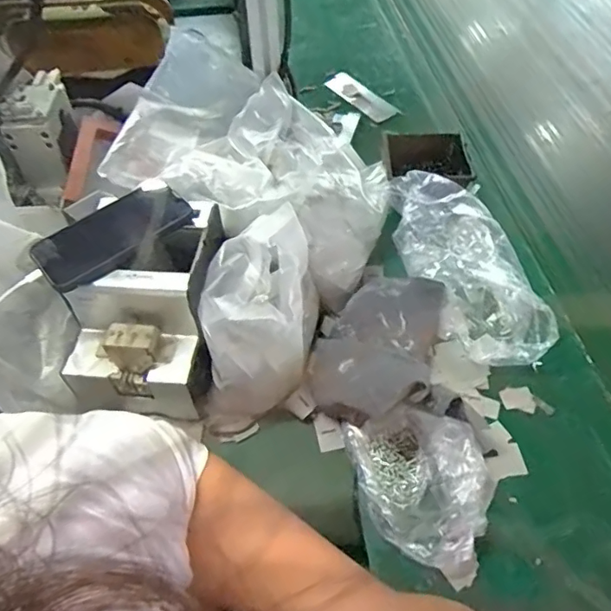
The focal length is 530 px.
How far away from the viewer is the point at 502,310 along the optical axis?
62.8cm

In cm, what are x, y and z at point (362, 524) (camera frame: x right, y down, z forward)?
(5.3, 20.5, 50.0)

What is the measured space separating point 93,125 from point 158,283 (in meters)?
0.300

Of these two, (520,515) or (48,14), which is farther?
(48,14)

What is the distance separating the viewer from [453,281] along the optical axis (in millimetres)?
601

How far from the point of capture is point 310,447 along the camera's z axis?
0.542 meters

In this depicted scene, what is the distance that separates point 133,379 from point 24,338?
0.461 feet

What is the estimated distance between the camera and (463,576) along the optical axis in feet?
1.528

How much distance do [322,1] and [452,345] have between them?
1.036 m

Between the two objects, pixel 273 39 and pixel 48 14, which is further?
pixel 48 14

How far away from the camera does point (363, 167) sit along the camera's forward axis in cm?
75.2

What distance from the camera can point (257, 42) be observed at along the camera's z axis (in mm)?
739

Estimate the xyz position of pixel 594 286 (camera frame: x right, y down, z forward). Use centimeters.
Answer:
(75.2, -5.1, 139.0)

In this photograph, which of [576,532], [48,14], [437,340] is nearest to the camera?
[576,532]

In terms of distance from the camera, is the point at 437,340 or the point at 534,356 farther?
the point at 437,340

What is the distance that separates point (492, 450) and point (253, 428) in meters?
0.245

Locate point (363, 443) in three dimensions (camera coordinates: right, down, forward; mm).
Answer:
(59, 139, 537)

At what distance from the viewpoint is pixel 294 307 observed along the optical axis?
487 millimetres

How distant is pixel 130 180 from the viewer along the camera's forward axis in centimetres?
62.6

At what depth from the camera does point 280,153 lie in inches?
27.01

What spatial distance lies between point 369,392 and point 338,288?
161mm

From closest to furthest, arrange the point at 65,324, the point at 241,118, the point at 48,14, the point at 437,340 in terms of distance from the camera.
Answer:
1. the point at 65,324
2. the point at 437,340
3. the point at 241,118
4. the point at 48,14

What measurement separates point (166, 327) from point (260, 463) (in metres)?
0.167
